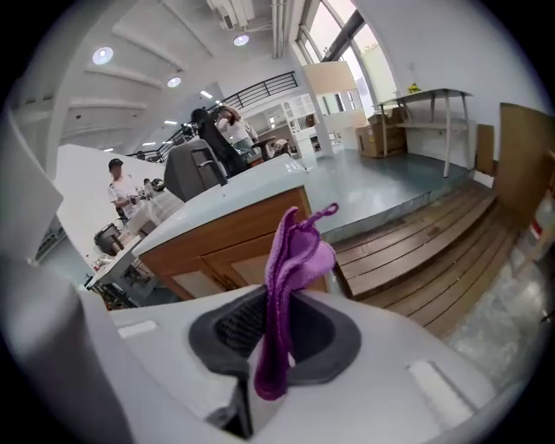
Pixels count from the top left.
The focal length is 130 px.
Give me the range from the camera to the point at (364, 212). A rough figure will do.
about 82 cm
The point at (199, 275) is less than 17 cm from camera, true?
nope
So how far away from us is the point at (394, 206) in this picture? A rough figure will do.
about 73 cm
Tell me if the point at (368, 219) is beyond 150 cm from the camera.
nope
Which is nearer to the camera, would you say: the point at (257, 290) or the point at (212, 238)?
the point at (257, 290)
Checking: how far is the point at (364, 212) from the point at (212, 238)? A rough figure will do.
about 93 cm
